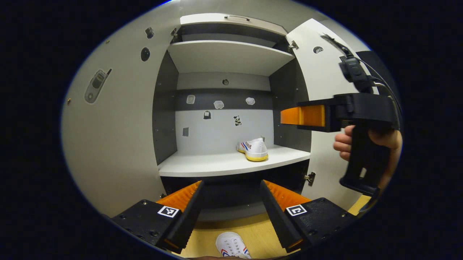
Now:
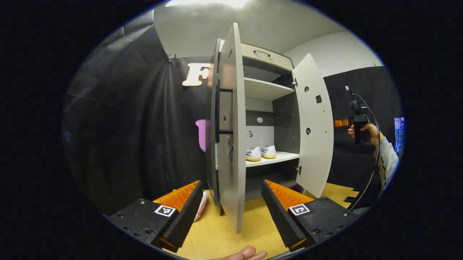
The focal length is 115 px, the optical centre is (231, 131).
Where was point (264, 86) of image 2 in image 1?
[247, 50]
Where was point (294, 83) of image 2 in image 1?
[292, 47]
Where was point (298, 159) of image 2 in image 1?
[307, 162]
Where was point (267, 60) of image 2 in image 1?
[245, 23]
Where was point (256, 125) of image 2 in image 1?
[245, 108]
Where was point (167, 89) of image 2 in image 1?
hidden
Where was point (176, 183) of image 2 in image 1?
hidden
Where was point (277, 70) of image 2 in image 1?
[264, 34]
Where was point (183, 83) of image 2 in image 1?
hidden
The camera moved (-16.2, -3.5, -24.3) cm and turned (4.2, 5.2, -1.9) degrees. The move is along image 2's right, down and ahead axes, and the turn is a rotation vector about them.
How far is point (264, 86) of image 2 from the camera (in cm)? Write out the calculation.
Match in image 1: (247, 50)
Lens distortion: too large to triangulate
Estimated depth ≈ 60.6 cm
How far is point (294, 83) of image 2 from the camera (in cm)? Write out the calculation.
Match in image 1: (292, 47)
Lens distortion: too large to triangulate
Estimated depth ≈ 60.9 cm
